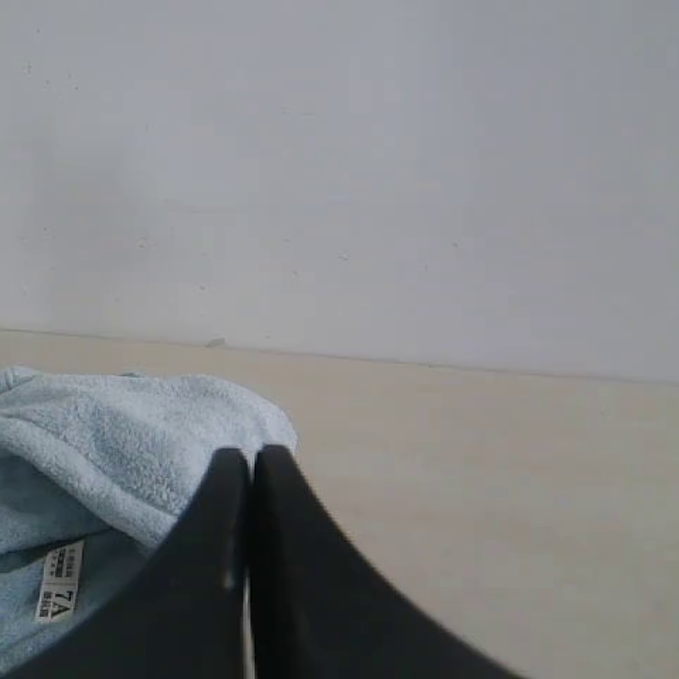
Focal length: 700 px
Prompt: How far must you still advance to be level with the towel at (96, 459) (centimetres)?
Response: 27.9 centimeters.

Prompt: Approach-axis distance from fingertips to the label, please. Answer in centimetres.
Response: 22.7 centimeters.

Prompt: Sideways distance, fingertips to the label (centimetres)?
Response: 11.2 centimeters to the left.

Prompt: Identify whether the towel is left or right of the gripper in the image.
Response: Left.

